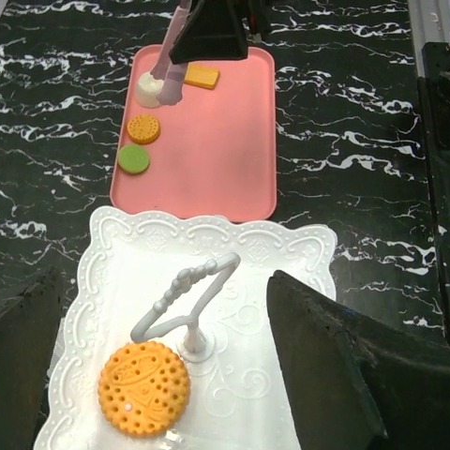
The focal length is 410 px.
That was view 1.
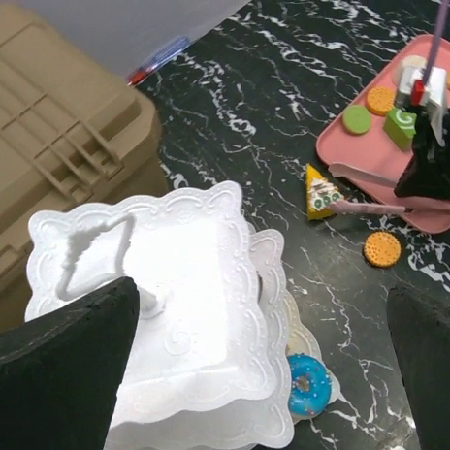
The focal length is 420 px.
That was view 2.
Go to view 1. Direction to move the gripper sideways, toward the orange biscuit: left.
